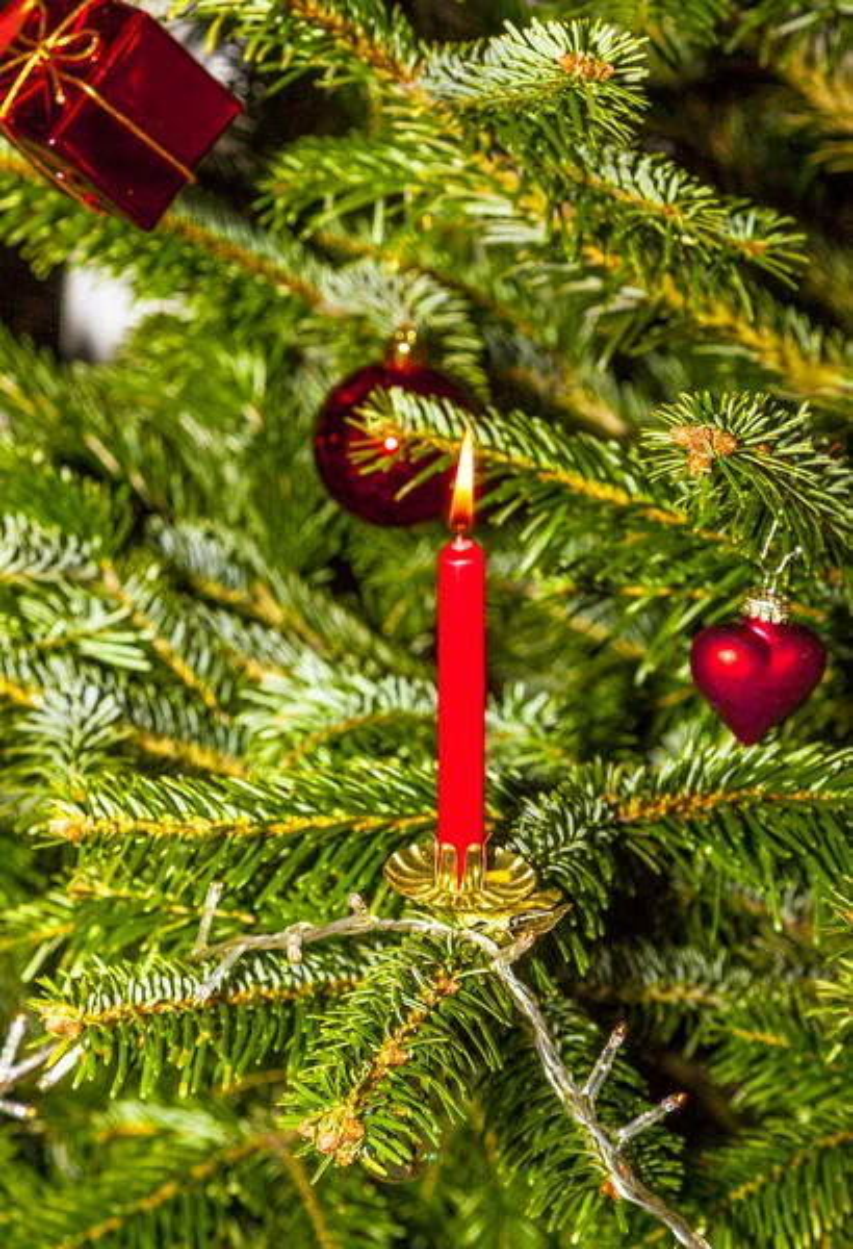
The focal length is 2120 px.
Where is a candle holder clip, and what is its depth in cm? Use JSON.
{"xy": [471, 885], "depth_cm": 54.7}
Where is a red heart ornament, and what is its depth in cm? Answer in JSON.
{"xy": [756, 673], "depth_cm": 58.6}
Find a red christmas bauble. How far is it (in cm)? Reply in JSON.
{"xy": [356, 442], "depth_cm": 68.7}
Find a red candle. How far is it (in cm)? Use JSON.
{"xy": [462, 675], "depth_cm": 53.8}
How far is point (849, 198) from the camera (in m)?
0.900
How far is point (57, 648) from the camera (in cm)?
74.1
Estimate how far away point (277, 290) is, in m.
0.796
